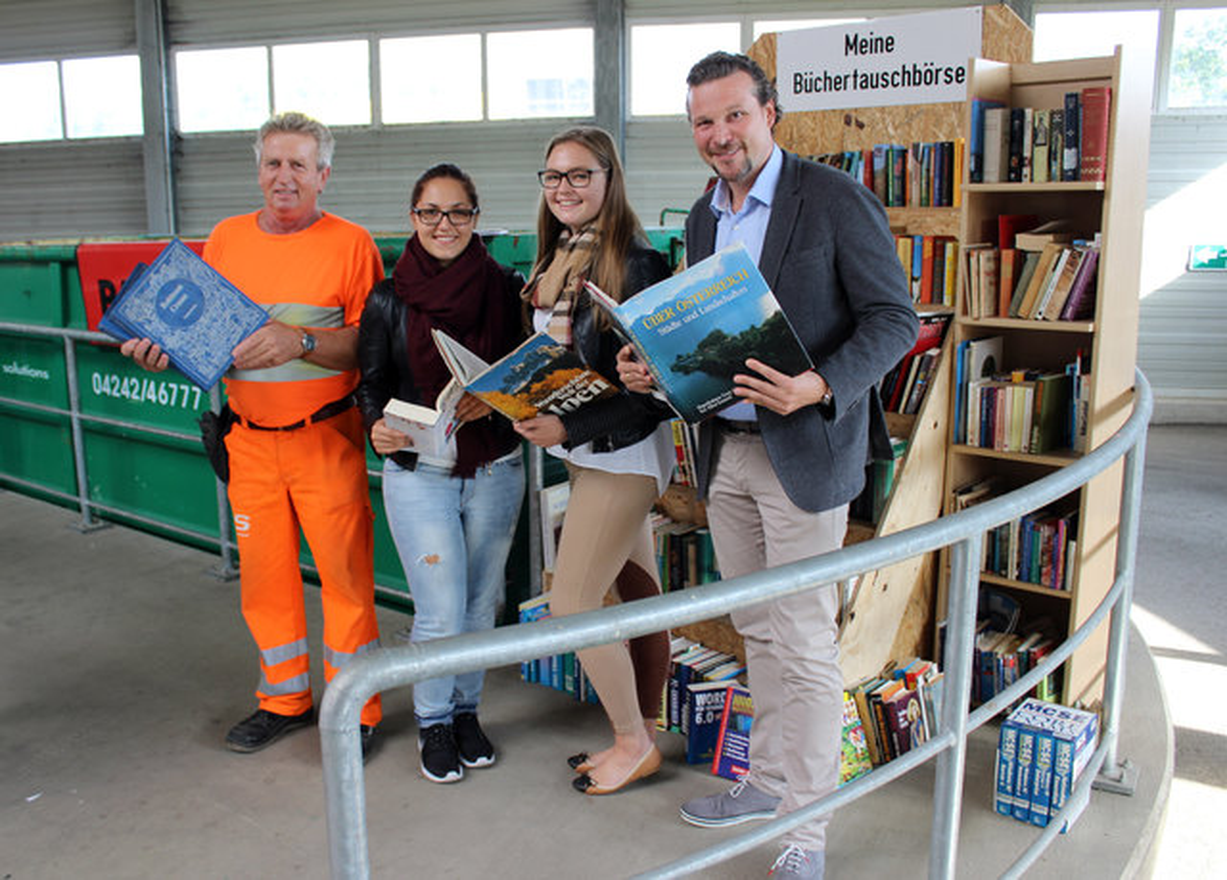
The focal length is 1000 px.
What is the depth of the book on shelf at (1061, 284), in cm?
310.3
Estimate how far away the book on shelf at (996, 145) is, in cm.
322.7
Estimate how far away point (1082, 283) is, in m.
3.092
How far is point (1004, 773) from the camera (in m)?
2.723
